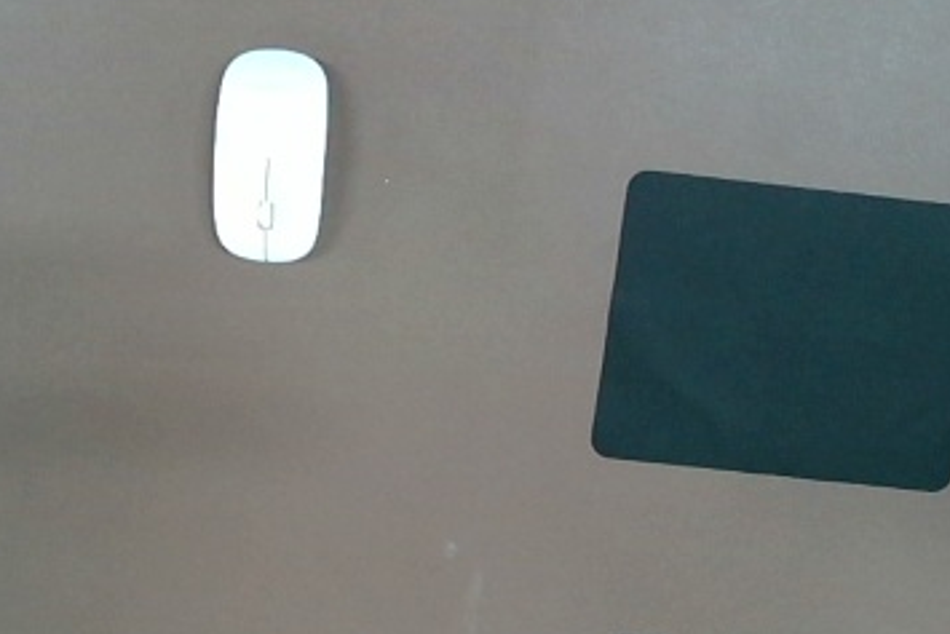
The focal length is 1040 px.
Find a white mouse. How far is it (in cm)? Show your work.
Location: (274, 97)
Edges: (262, 261), (277, 50)
Span in pixels = √((277 − 262)² + (261 − 50)²) = 212 px
Physical span ≈ 11.3 cm
Depth = focal length × physical span ÷ span in pixels = 1040 × 11.3 ÷ 212 = 55.4 cm
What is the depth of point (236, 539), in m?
0.60
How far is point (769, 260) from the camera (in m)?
0.57
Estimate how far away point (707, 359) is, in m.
0.57
